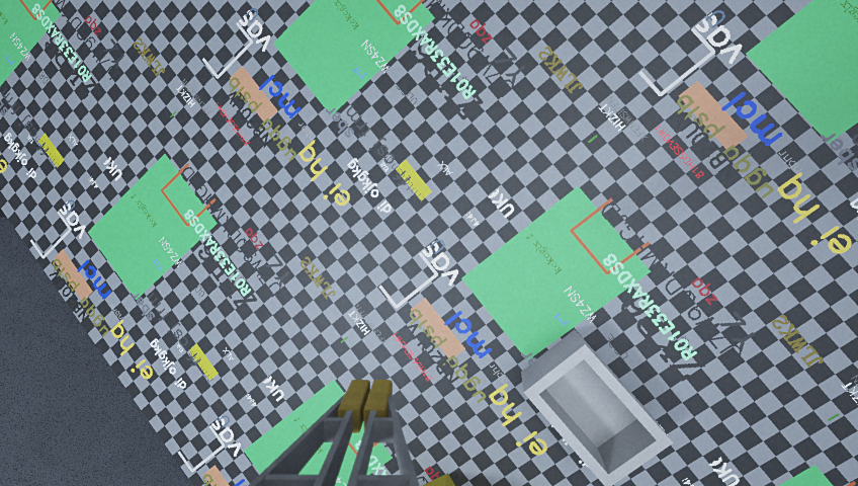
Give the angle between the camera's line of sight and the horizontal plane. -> 79°
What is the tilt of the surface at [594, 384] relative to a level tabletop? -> 0°
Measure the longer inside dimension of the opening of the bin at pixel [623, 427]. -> 2.9 inches
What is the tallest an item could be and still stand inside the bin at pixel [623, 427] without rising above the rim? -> 1.4 inches
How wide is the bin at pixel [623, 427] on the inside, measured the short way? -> 1.7 inches
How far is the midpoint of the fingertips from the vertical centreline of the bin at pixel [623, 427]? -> 5.4 inches
